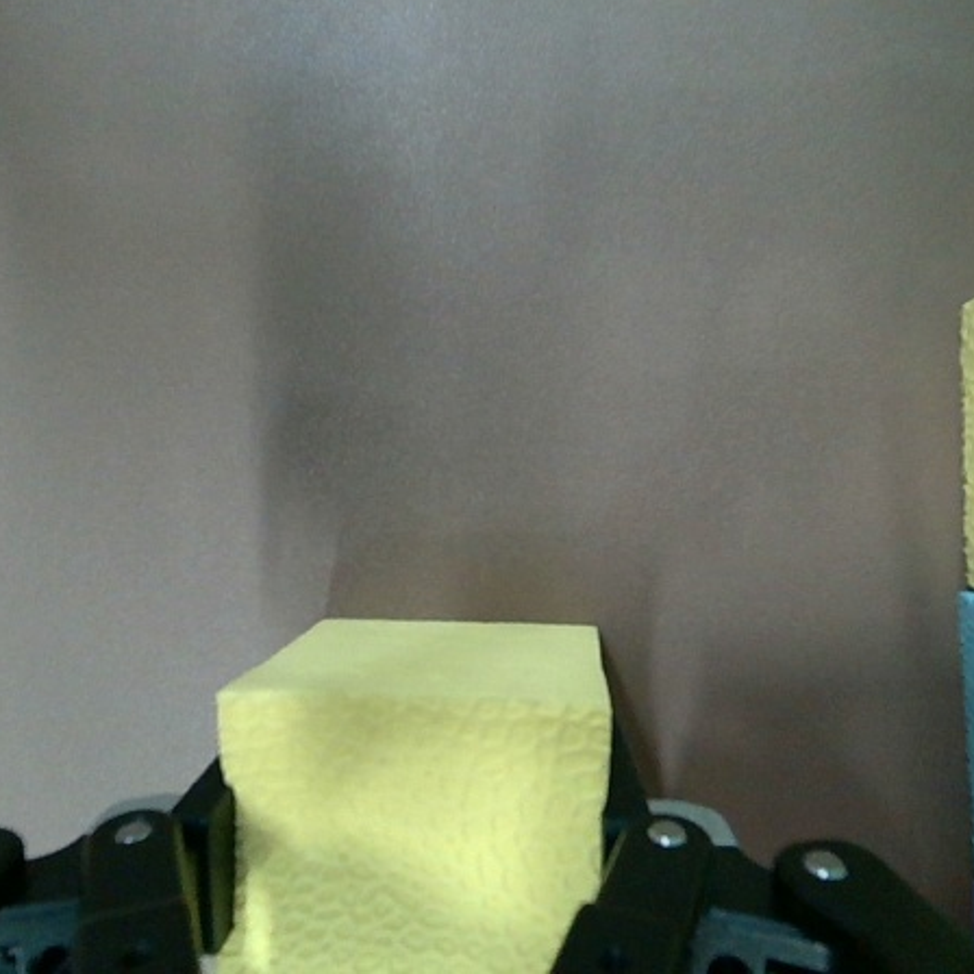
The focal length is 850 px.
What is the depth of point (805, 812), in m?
0.18
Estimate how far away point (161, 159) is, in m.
0.19
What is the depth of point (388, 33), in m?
0.18
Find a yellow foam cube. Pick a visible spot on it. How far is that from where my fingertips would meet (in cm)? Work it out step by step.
Where the fingertips would meet: pixel (431, 780), depth ≈ 16.4 cm
Yellow foam cube: pixel (418, 766), depth ≈ 11.9 cm
Ahead = object depth - fingertip depth = 11.9 - 16.4 = -4.5 cm
Right of the fingertips ≈ 0.1 cm
Down from the fingertips ≈ -1.9 cm
Distance = √(ahead² + right² + down²) = √((-4.5)² + 0.1² + (-1.9)²) = 4.9 cm
